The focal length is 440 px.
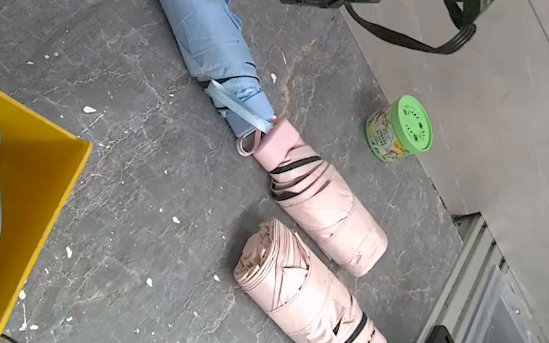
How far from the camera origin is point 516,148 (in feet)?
2.05

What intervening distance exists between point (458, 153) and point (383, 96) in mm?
162

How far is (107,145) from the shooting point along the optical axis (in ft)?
1.09

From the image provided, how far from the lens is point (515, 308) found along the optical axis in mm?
684

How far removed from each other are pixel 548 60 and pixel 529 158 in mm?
130

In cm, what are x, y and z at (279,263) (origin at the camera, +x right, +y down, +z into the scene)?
(0.3, 6.9, 35.4)

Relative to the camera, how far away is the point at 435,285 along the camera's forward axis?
56.9cm

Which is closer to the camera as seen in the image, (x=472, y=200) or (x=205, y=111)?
(x=205, y=111)

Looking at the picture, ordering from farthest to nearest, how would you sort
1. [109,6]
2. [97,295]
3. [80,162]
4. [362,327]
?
[362,327] → [109,6] → [97,295] → [80,162]

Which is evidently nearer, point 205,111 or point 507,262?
point 205,111

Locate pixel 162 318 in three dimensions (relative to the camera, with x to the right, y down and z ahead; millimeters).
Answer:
(-85, 102, 325)

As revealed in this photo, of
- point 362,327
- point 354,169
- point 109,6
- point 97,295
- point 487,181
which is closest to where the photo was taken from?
point 97,295

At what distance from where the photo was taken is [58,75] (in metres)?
0.32

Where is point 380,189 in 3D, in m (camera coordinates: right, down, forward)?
(0.129, 0.020, 0.546)

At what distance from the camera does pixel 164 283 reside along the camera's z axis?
33.3 centimetres

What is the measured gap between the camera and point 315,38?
0.54 m

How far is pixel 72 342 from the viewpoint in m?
0.28

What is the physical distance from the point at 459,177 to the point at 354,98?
0.25m

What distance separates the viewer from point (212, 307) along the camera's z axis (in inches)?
13.98

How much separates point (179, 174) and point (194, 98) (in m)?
0.07

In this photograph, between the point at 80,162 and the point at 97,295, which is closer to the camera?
the point at 80,162

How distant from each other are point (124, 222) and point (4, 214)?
130 mm

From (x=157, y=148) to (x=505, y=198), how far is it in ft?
1.76
